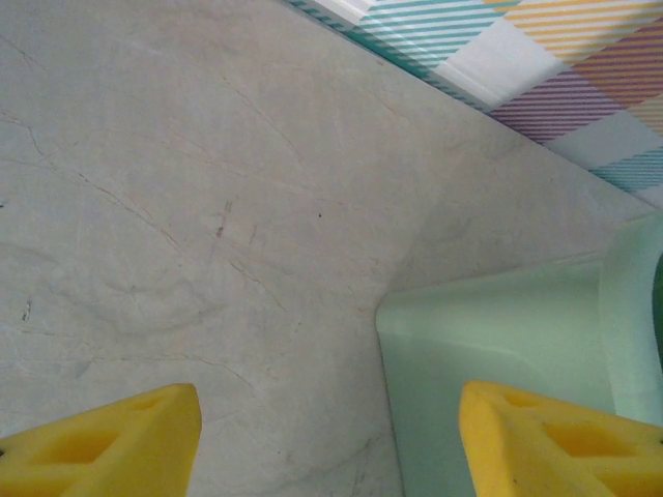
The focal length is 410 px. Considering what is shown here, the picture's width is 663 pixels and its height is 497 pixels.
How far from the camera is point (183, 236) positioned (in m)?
0.258

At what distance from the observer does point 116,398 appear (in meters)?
0.229

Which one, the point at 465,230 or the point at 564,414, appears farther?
the point at 465,230

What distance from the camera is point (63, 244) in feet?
0.744

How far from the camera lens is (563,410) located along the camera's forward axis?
7.3cm

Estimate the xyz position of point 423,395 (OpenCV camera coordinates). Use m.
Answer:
(0.062, 0.092, 0.258)

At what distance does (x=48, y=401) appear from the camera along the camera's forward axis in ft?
0.702

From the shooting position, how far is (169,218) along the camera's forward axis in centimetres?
25.6

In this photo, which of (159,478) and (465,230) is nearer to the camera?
(159,478)

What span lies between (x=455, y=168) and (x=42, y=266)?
1.088 ft

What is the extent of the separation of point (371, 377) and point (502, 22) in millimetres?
300

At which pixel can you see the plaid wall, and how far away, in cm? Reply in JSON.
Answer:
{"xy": [539, 41], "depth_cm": 33.6}

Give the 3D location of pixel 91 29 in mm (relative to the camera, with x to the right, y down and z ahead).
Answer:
(-145, -137, 249)

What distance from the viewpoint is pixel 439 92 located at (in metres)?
0.387

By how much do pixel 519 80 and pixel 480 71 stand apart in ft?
0.127

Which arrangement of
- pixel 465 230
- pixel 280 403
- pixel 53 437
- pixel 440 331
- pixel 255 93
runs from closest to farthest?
pixel 53 437 → pixel 440 331 → pixel 280 403 → pixel 255 93 → pixel 465 230

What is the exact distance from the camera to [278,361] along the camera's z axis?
27.6 centimetres

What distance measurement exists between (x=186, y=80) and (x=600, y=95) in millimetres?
370

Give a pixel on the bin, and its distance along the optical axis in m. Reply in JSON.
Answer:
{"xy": [487, 342], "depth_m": 0.201}
